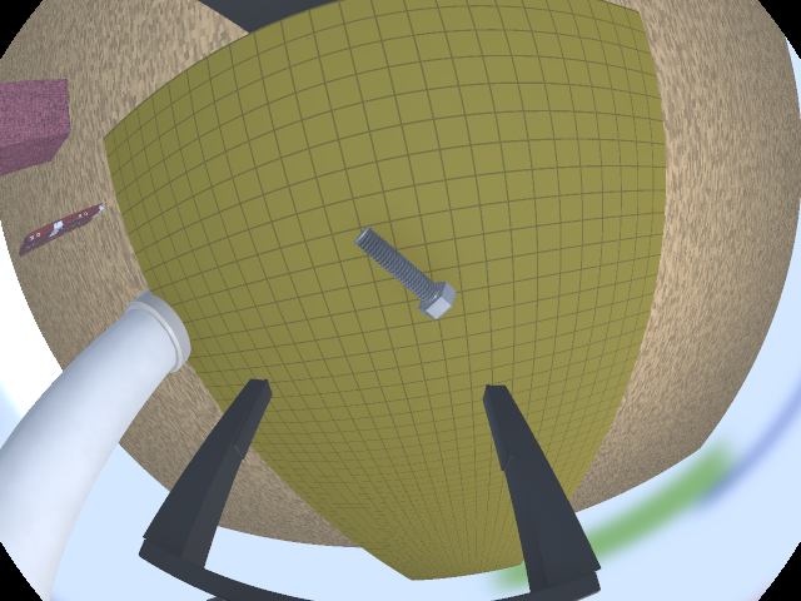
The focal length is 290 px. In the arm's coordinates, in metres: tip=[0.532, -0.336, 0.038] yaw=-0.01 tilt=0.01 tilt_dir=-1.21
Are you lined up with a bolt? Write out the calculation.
Bolt: pixel (408, 274)
Where the gripper would land: (386, 272)
Offset right in the picture ≈ 0.015 m
Offset up in the picture ≈ 0.006 m
Picture right, in the arm's axes = (cos(yaw), sin(yaw)) = (cos(-0.01), sin(-0.01)) = (1.000, -0.010)
Picture up, in the arm's axes = (-sin(yaw), cos(yaw)) = (0.010, 1.000)
Move = offset right × picture right + offset up × picture up = 0.015 × (1.000, -0.010) + 0.006 × (0.010, 1.000) = (0.015, 0.006) m
New position = tip + move = (0.532, -0.336) + (0.015, 0.006) = (0.547, -0.330) m
Distance to move = √(0.015² + 0.006²) = 0.016 m
Lined up (within 0.02 m)? 0.016 < 0.02, so yes
